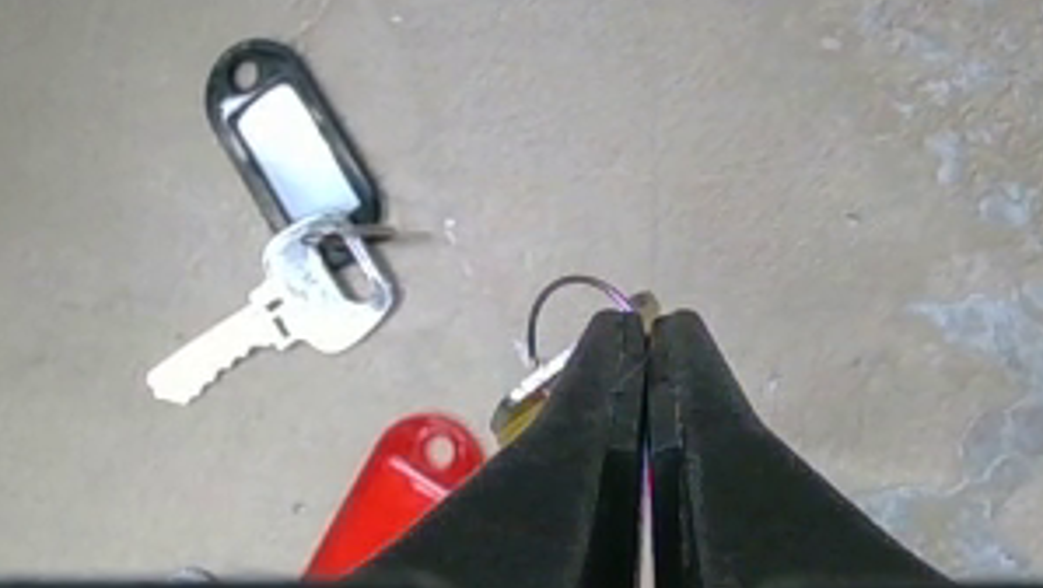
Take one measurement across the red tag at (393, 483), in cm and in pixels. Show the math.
Physical span ~ 3.7 cm
Edges: (316, 550), (464, 422)
Apparent span = sqrt((464 - 316)**2 + (550 - 422)**2) = 196 px
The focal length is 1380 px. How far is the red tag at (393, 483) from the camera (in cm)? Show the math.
Depth = focal length * physical span / apparent span = 1380 * 3.7 / 196 = 26.1 cm
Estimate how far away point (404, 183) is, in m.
0.261
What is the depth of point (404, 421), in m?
0.255
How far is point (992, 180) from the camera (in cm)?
23.9
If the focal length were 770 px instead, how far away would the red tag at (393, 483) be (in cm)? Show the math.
Depth = focal length * physical span / apparent span = 770 * 3.7 / 196 = 14.5 cm
